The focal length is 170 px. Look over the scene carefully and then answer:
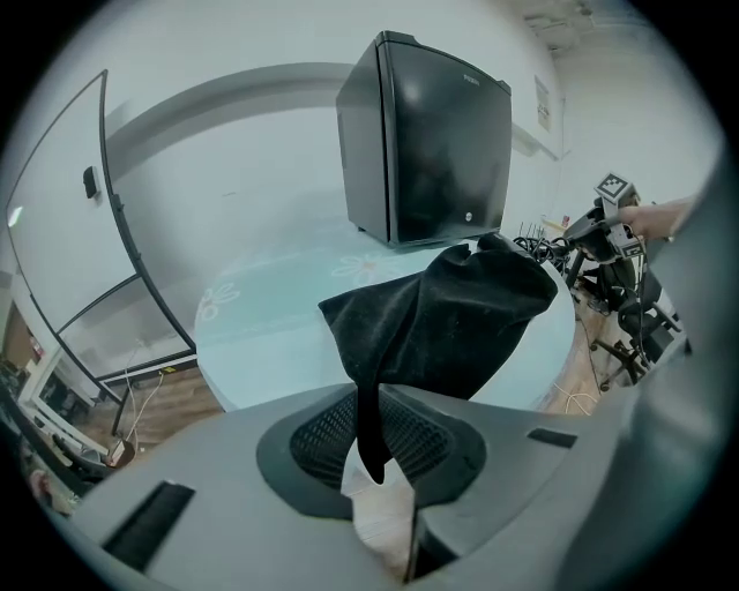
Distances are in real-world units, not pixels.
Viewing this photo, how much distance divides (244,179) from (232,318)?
0.76 metres

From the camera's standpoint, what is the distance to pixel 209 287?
36.4 cm

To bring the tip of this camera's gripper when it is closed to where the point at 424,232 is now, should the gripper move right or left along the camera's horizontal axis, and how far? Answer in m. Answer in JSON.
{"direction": "right", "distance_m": 0.122}

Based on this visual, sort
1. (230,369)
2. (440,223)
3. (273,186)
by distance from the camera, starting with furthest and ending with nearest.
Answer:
(273,186) → (440,223) → (230,369)

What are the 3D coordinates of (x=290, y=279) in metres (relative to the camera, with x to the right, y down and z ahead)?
(-0.166, -0.034, 0.351)

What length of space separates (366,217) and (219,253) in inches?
31.65

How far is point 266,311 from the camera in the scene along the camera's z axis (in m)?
0.27

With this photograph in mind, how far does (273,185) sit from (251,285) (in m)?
0.64

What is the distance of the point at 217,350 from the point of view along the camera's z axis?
20.6 centimetres

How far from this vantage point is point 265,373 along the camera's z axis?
0.588 ft

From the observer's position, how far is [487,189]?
375mm

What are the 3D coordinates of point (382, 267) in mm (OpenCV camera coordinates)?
(30, -60, 360)

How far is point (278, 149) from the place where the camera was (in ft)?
2.00

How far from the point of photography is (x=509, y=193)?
4.236 feet

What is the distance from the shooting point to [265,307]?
0.28 meters

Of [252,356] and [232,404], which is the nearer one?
[232,404]

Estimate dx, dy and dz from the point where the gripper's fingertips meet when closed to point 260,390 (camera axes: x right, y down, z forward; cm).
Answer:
(-12.8, 5.3, 5.2)

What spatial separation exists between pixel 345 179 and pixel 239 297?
527mm

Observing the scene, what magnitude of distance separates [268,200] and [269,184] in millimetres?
78

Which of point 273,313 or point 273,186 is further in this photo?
point 273,186

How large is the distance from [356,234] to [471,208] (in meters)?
0.35

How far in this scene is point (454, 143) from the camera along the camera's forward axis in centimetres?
28.0

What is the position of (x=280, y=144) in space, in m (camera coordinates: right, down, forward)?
(-0.406, -0.696, 0.598)

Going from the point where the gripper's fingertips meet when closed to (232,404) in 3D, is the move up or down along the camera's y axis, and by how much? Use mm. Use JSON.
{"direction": "down", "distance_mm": 68}

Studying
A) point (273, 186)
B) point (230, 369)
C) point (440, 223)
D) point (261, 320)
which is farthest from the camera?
point (273, 186)

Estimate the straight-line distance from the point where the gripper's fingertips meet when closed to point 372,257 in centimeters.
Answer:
32.4

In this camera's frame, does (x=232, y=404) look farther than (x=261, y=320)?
No
